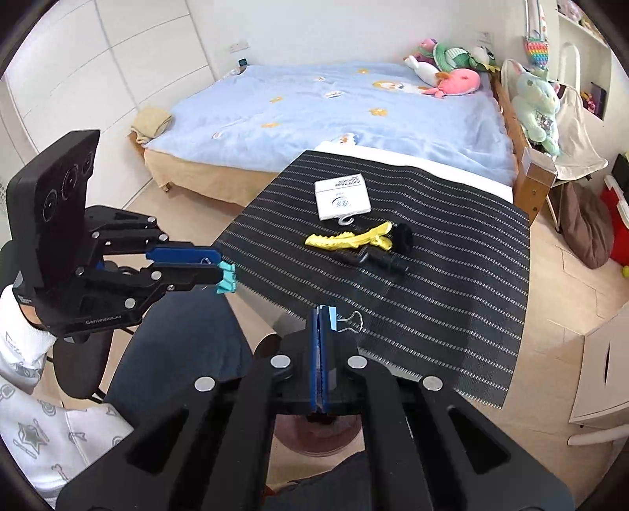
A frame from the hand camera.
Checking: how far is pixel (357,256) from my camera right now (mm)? 272 millimetres
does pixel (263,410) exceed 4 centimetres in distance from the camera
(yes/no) Yes
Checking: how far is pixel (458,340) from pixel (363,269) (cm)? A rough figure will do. 13 centimetres
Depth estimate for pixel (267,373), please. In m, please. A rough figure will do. 0.07 metres
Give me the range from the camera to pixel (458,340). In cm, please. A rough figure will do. 20 centimetres
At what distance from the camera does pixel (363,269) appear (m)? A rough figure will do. 0.28 metres
